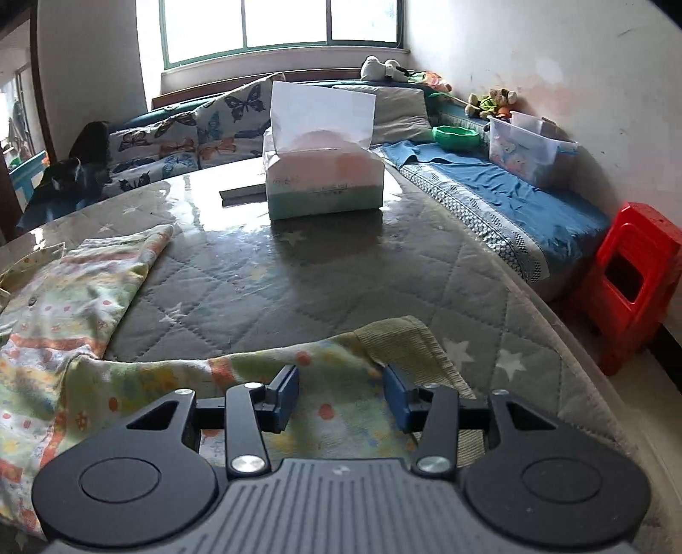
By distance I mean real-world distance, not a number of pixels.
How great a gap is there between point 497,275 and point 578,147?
4.746 ft

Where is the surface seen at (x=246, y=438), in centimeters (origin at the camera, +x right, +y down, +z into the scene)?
(-2.2, 3.3, 6.5)

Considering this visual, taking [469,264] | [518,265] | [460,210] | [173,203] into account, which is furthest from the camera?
[460,210]

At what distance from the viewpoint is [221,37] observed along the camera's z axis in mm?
1764

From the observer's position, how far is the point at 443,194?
3.615 feet

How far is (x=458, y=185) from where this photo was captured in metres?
1.122

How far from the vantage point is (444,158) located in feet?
4.492

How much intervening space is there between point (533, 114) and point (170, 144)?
197.2 cm

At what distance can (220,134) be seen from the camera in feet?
4.905

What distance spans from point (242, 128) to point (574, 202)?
170.3 centimetres

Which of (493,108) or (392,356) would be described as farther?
(493,108)

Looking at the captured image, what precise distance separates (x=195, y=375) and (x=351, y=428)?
89 millimetres

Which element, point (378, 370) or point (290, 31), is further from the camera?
point (290, 31)

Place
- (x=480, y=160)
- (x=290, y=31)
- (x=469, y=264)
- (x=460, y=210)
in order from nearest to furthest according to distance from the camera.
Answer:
(x=469, y=264)
(x=460, y=210)
(x=480, y=160)
(x=290, y=31)

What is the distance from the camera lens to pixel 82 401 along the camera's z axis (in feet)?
0.469

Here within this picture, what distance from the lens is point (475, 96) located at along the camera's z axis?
1.518 metres

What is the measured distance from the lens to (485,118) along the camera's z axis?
143.8 cm

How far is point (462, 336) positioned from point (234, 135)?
5.699ft

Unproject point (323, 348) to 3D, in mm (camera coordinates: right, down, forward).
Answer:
(-10, 30, 178)

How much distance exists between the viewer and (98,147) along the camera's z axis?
4.142ft

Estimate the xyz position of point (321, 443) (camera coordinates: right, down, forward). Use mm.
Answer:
(-10, 74, 146)

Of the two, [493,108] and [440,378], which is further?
[493,108]

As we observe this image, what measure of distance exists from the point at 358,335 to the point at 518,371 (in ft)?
0.337
